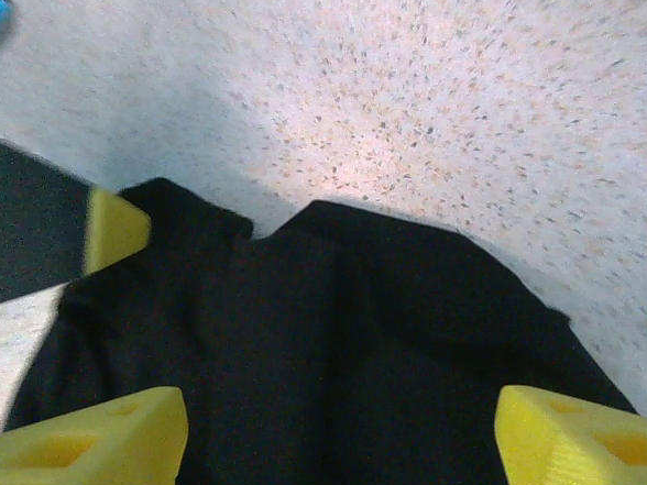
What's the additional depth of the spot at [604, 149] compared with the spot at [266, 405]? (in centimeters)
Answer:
About 6.0 centimeters further away.
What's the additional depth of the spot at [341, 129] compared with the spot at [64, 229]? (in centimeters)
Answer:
About 9.0 centimeters further away.
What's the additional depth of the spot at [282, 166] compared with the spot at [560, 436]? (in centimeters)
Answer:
About 18.8 centimeters further away.
